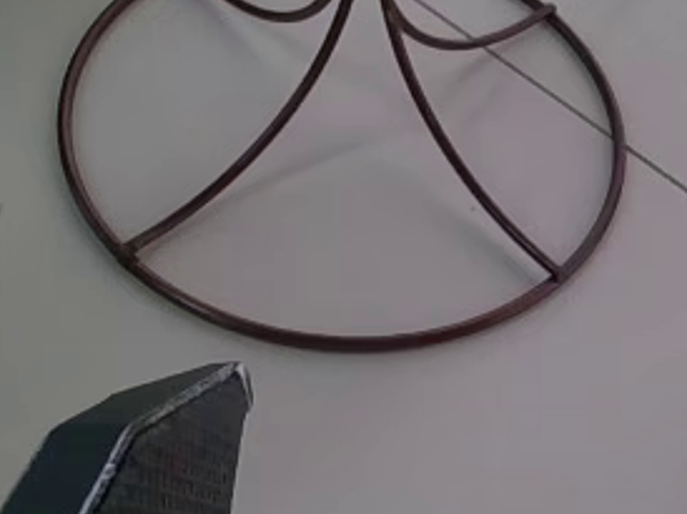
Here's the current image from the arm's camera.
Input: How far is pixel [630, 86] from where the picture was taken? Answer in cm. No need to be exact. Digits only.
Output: 30
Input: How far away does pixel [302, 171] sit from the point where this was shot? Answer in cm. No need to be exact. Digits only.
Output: 26
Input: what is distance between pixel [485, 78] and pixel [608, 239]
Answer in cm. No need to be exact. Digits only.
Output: 6
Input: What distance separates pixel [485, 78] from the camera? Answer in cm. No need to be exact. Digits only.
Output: 29
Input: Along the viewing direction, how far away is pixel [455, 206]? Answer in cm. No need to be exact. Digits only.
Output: 26
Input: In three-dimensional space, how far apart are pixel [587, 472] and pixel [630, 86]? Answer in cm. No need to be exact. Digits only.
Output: 13
